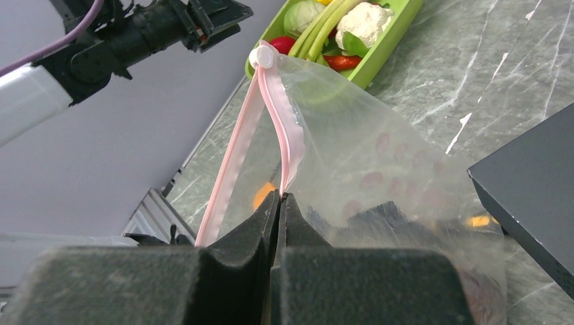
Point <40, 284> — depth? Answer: 0.031 m.
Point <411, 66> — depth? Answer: 0.512 m.
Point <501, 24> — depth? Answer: 0.460 m.
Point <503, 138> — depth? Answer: 0.394 m.
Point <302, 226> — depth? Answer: 0.097 m.
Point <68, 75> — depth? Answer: 0.344 m.
